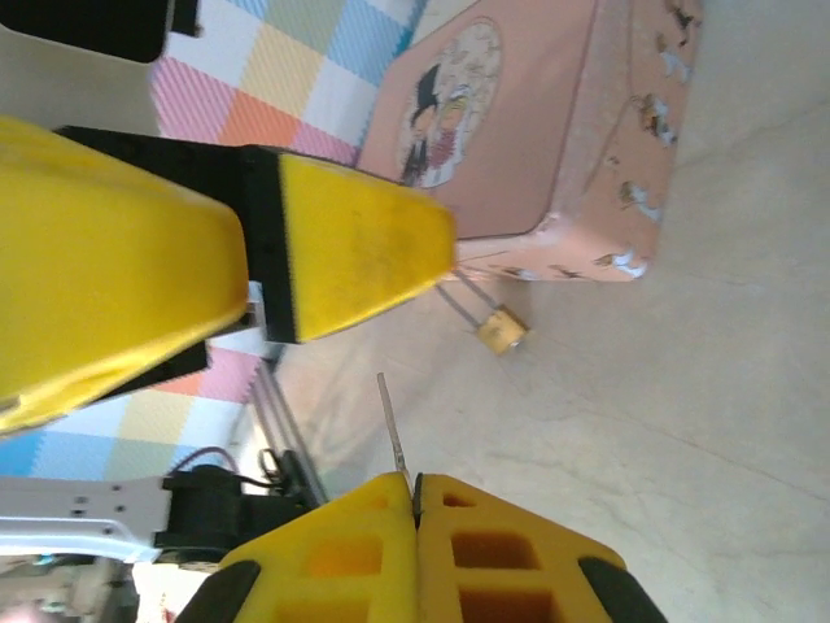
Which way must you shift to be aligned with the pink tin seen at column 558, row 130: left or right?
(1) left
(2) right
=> 2
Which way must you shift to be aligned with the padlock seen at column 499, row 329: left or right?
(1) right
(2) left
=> 1
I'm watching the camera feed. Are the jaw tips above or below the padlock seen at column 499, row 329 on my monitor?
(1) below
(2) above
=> 1
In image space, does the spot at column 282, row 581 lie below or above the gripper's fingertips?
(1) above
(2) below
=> 2
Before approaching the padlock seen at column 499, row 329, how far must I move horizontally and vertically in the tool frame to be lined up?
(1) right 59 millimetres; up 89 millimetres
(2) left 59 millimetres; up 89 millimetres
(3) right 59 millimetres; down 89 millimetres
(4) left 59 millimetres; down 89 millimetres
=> 3
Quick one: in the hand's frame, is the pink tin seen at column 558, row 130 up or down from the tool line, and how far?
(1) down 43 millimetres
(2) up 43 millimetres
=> 2
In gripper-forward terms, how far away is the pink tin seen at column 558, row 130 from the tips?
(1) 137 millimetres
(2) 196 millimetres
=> 2
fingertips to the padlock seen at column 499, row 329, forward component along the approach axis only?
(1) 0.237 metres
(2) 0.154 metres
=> 1
